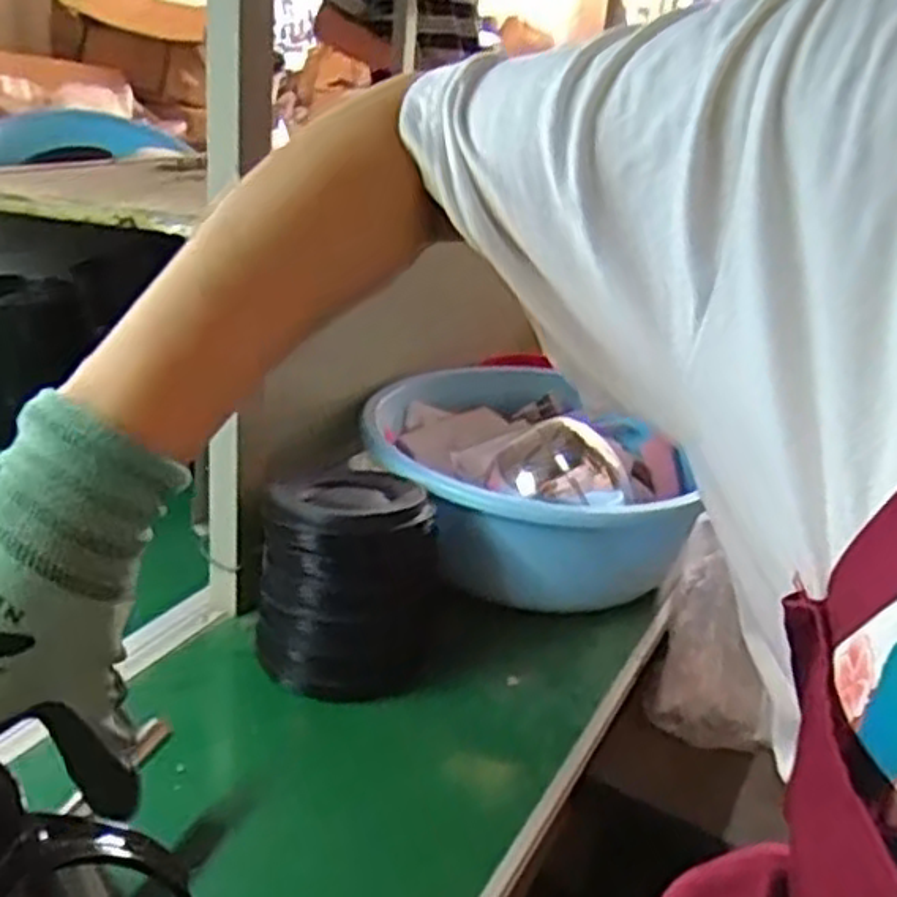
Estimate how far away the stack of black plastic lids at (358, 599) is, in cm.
80.4
